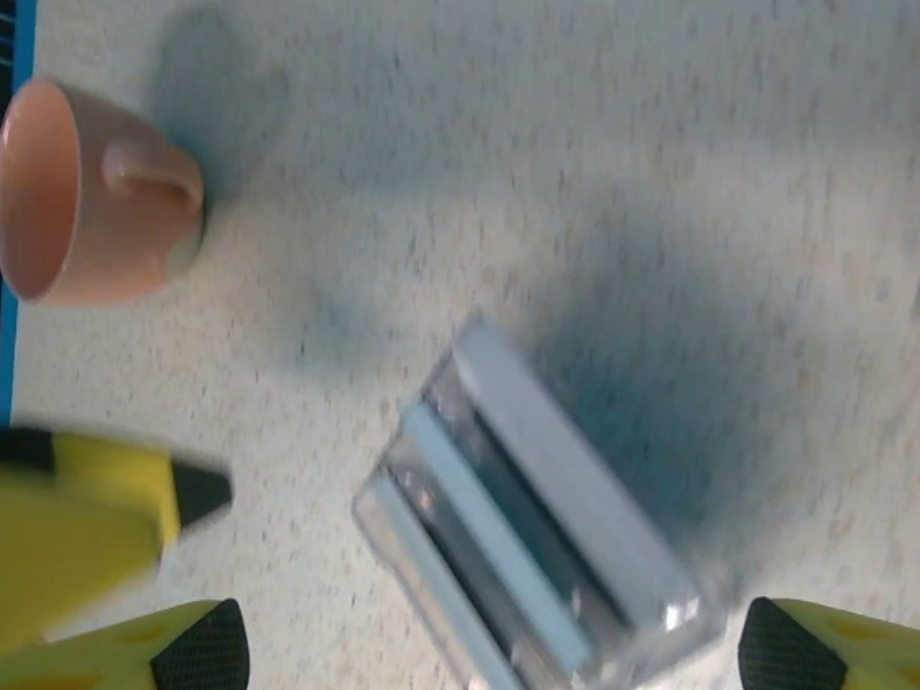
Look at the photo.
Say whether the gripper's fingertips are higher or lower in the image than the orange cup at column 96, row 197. Lower.
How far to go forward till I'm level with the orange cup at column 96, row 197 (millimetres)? 243 mm.
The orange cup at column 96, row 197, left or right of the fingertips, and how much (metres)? 0.187 m left.
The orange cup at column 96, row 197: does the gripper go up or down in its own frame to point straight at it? Up.
